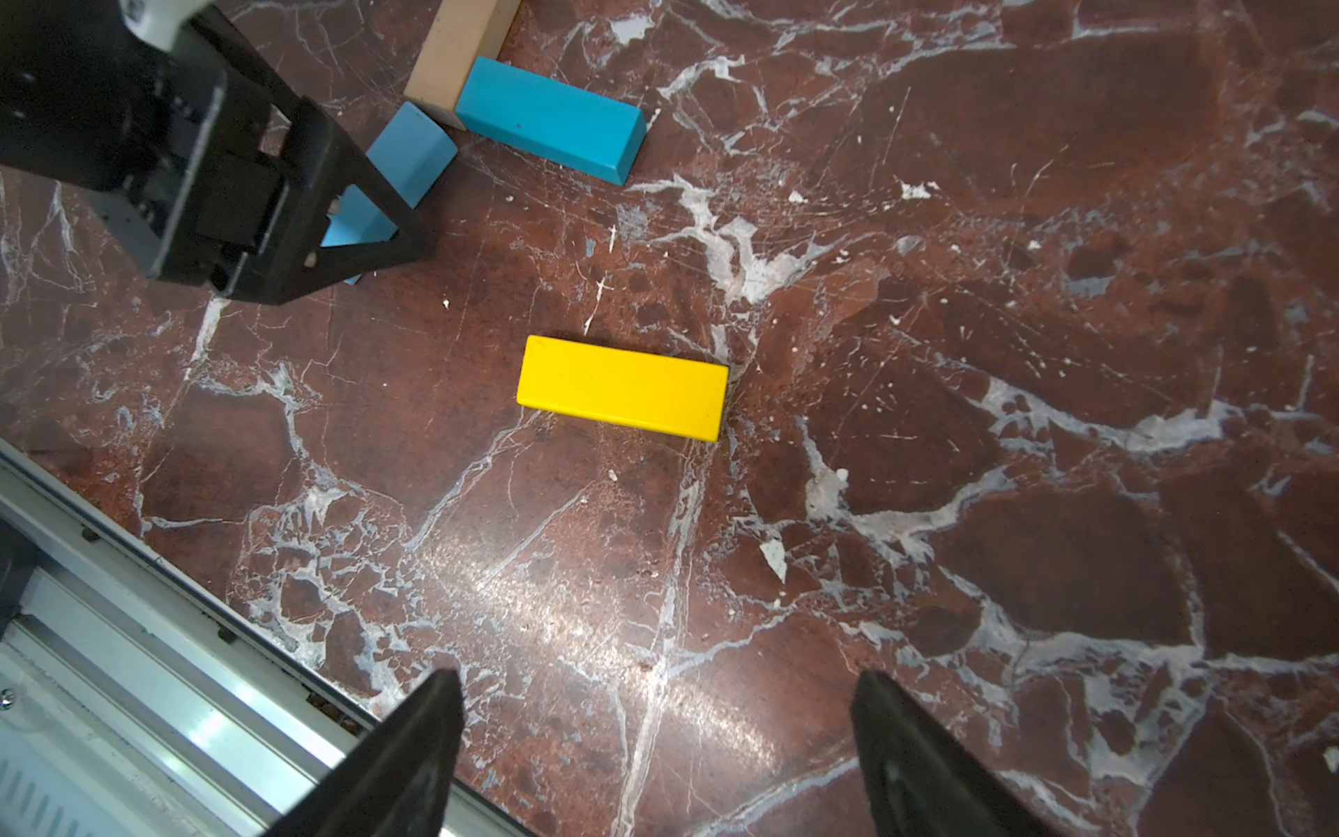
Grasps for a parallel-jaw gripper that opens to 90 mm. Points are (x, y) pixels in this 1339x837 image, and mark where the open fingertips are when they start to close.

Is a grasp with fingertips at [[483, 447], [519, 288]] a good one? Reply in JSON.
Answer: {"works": false, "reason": "misses"}

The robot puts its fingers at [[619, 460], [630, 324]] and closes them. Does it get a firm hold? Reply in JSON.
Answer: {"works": true}

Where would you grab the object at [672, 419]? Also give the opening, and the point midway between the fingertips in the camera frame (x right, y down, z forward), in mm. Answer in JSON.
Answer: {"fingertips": [[614, 451], [635, 331]], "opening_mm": 52, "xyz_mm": [-15, -12, 215]}

